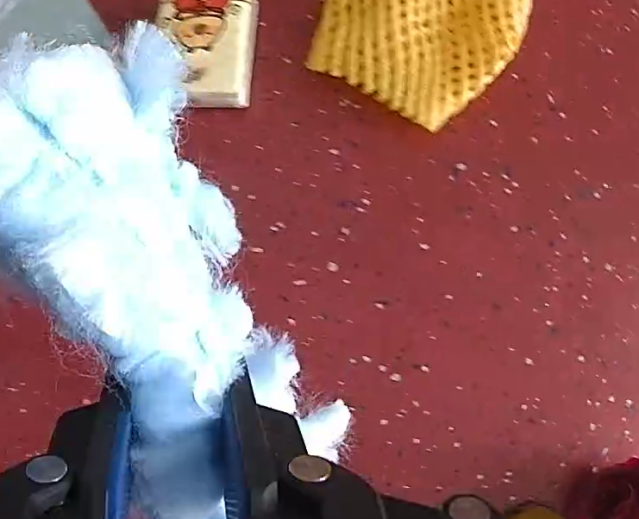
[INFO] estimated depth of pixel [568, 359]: 245 millimetres.
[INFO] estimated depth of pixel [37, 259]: 85 millimetres.
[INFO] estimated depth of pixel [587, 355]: 245 millimetres.
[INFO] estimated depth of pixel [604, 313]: 249 millimetres.
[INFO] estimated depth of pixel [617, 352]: 245 millimetres.
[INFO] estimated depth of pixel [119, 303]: 93 millimetres.
